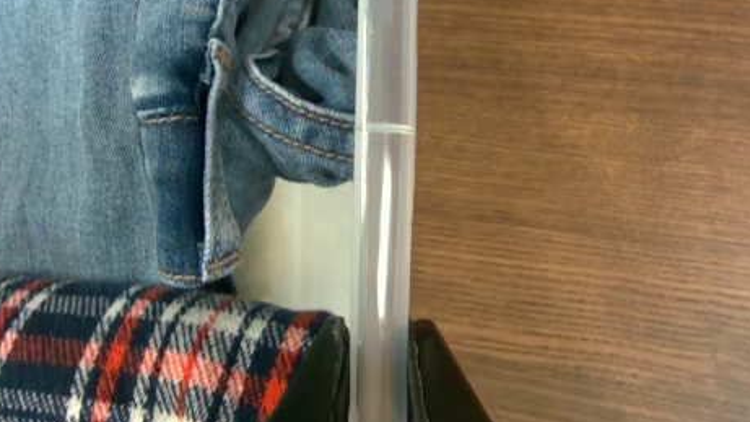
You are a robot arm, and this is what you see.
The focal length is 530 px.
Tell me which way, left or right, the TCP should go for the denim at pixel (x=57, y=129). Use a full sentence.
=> To line up with the denim at pixel (x=57, y=129), the gripper must shift left.
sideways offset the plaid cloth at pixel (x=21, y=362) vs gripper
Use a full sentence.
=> Measured left/right from the fingertips, the plaid cloth at pixel (x=21, y=362) sits 3.2 inches to the left.
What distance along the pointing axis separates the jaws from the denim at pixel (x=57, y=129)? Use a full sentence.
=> The approach depth from the fingertips to the denim at pixel (x=57, y=129) is about 2.6 inches.
